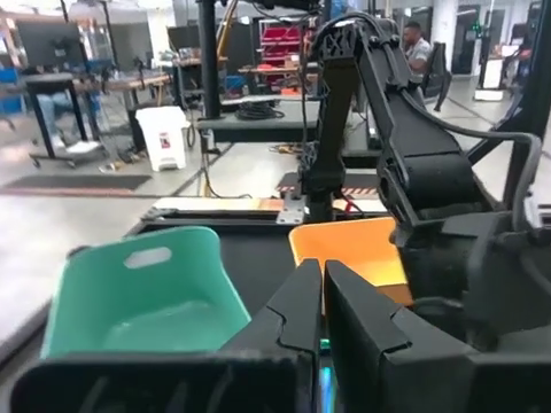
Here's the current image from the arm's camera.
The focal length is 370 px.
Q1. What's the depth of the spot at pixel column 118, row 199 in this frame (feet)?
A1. 10.6 feet.

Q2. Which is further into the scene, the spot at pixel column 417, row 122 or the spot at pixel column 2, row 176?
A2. The spot at pixel column 2, row 176.

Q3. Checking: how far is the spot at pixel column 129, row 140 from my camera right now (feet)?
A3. 15.1 feet.

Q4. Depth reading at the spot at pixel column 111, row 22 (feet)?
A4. 15.2 feet.

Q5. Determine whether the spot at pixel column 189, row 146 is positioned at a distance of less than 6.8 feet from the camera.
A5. No.

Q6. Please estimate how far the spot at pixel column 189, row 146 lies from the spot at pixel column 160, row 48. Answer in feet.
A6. 5.9 feet.

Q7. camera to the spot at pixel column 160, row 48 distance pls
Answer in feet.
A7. 16.1 feet.

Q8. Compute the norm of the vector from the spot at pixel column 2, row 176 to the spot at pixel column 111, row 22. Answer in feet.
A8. 7.3 feet.

